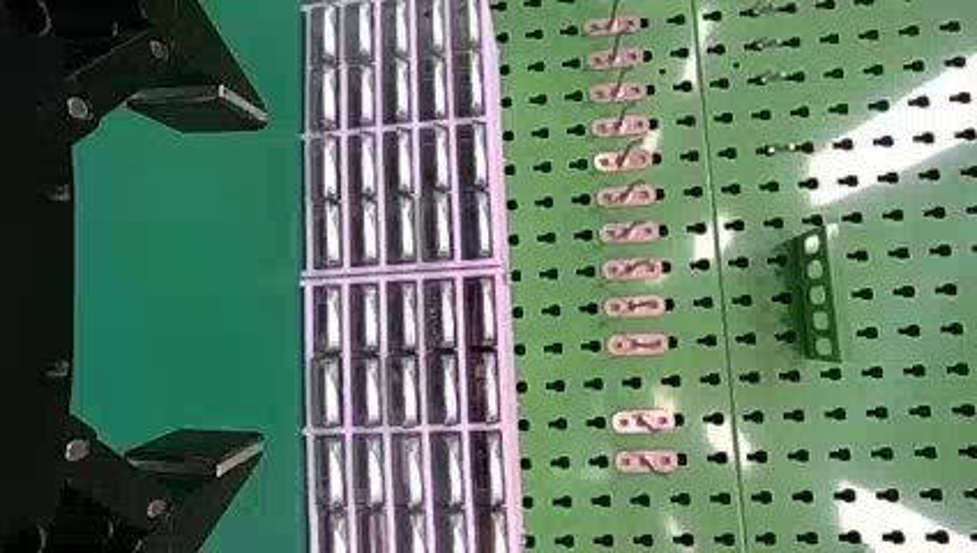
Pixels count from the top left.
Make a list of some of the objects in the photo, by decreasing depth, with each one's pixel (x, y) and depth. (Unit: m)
metal pegboard hook: [768, 77], 0.676 m
metal pegboard hook: [630, 231], 0.673 m
metal pegboard hook: [791, 146], 0.663 m
green metal pegboard: [775, 351], 0.638 m
pink compartment organizer: [411, 413], 0.518 m

